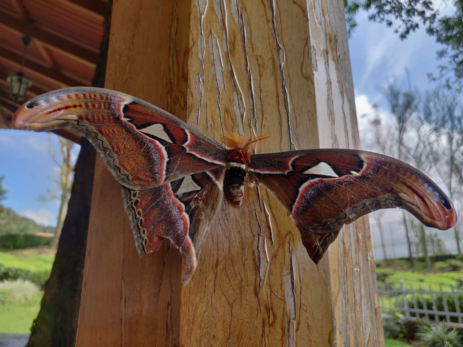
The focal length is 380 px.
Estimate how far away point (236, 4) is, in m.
0.248
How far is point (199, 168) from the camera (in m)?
0.190
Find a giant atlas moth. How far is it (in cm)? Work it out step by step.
Location: (207, 168)
Endpoints: (13, 119), (454, 219)
Span in the image = sqrt((454 - 13)^2 + (219 - 119)^2) = 452 px
Actual span ≈ 21.5 cm
Distance from the camera = focal length * actual span / span in the image = 380 * 21.5 / 452 = 18.1 cm
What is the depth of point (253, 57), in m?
0.239
